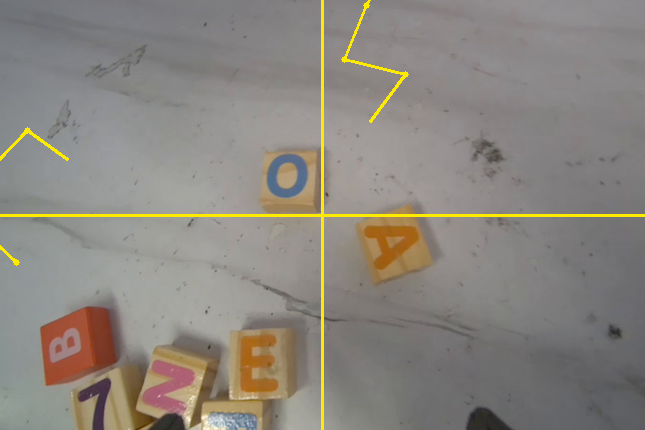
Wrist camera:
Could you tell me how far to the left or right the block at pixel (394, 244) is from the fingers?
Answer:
Right 3.4cm
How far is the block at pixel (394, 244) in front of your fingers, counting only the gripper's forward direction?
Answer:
7.8cm
